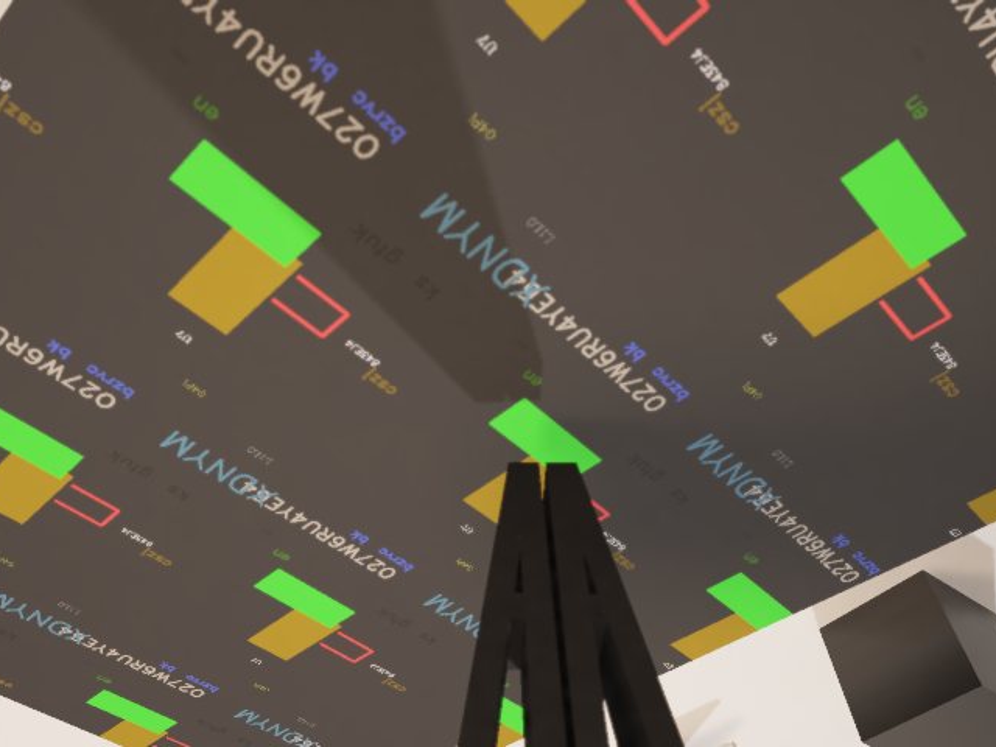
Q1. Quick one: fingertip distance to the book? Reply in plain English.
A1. approx 1.3 in

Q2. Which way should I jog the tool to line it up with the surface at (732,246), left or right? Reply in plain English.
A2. right

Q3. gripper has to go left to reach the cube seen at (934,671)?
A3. nope

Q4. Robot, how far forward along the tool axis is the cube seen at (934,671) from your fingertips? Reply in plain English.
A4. 0.4 in along the approach axis.

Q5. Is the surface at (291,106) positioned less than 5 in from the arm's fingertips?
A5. yep

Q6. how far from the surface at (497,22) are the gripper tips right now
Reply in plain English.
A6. Something like 2.3 in.

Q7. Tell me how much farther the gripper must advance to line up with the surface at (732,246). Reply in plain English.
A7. Around 0.4 in forward.

